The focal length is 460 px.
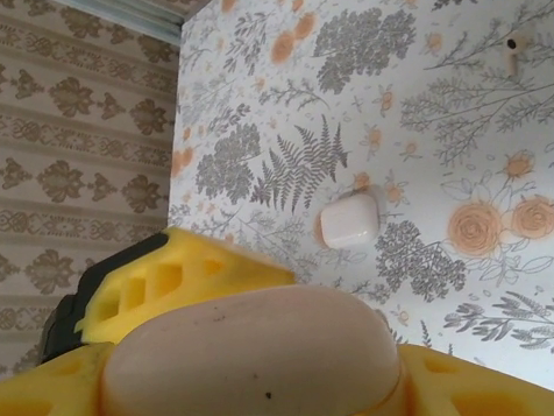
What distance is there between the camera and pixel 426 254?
14.70 inches

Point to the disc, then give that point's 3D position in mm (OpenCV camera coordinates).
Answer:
(246, 360), at (-5, 23, 68)

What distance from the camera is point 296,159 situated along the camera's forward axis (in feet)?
1.67

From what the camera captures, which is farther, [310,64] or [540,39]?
[310,64]

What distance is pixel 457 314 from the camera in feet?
1.14

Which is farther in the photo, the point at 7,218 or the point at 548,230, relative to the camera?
the point at 7,218

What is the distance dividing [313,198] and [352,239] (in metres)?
0.08

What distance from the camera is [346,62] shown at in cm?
46.8

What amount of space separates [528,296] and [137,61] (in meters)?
0.73

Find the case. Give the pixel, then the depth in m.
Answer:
(350, 220), 0.414 m

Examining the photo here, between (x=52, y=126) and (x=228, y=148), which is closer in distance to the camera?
(x=228, y=148)

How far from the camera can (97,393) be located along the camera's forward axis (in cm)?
7.2

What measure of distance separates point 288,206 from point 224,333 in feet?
1.44

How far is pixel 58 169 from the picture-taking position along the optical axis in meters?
0.70

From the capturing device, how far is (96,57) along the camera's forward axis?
75.6 centimetres

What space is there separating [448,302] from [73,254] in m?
0.57

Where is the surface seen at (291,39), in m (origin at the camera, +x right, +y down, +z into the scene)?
(0.017, -0.203, 0.542)

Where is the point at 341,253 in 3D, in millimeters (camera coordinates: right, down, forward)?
(61, 43, 442)

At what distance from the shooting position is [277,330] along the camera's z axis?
70mm
